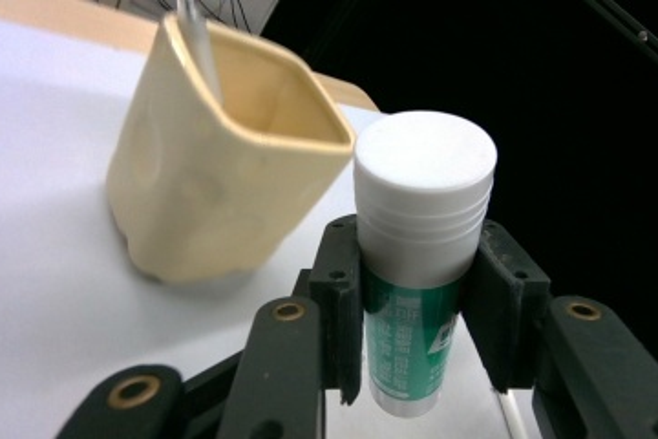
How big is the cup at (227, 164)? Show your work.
Real size ≈ 13.6 cm
Edges: (185, 281), (272, 43)
Apparent size = √((272 − 185)² + (281 − 43)²) = 253 px
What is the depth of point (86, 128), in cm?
24.4
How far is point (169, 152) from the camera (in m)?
0.165
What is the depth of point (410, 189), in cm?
7.1
